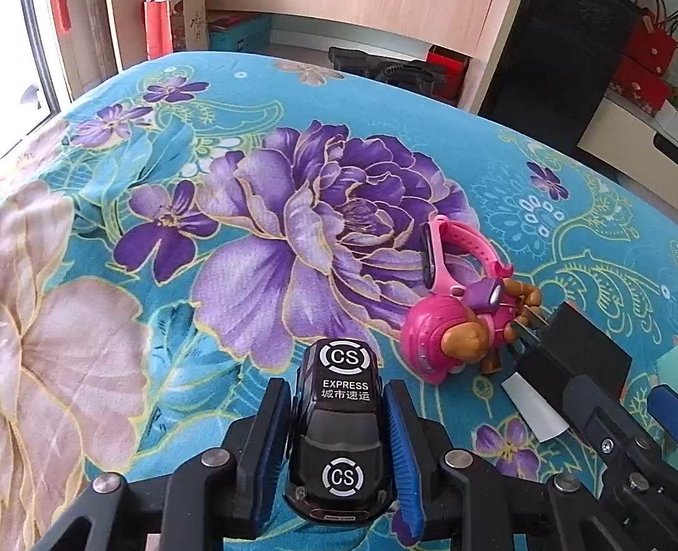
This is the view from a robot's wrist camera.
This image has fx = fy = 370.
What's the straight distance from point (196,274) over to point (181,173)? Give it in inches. Measured in 3D, the distance from point (196,274) to point (181,173) is 3.5 inches.
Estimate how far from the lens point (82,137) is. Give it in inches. From the viewpoint of this photo, point (82,137) is 9.7 inches away.
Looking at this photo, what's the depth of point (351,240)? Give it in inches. Measured from the camera, point (351,240) is 8.7 inches away.
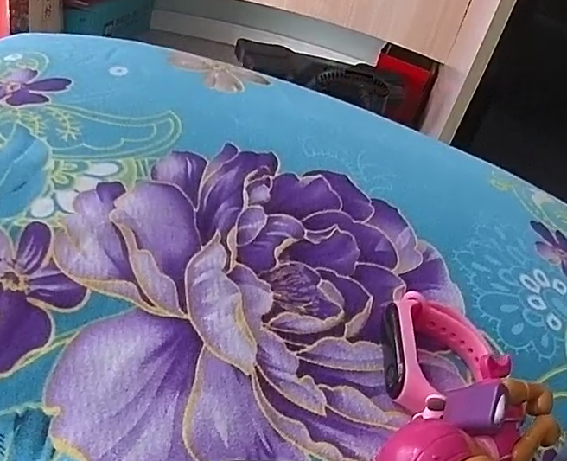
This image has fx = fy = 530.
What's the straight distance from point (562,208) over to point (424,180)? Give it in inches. Measured in 3D, the distance from point (562,208) to point (424,180) is 4.7 inches.
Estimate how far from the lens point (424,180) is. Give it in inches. From the viewpoint of this photo, point (424,180) is 13.0 inches away.
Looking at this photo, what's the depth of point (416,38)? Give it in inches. Measured from the camera, point (416,38) is 50.8 inches away.
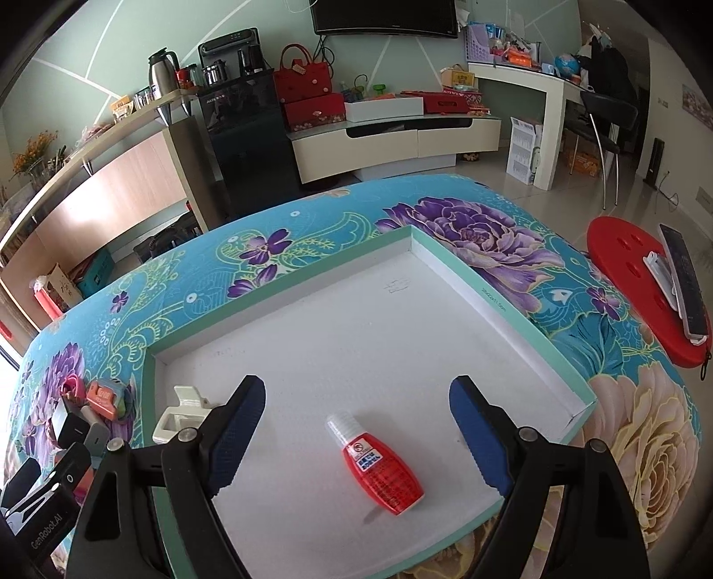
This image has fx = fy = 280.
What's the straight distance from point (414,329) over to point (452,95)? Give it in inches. Measured in 3D, the distance from point (414,329) to point (452,95) is 68.3 inches.
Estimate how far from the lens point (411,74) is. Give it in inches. From the viewpoint of this photo, point (411,74) is 48.0 inches away.
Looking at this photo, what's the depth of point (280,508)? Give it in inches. Measured from the camera, point (280,508) is 5.3 inches away.
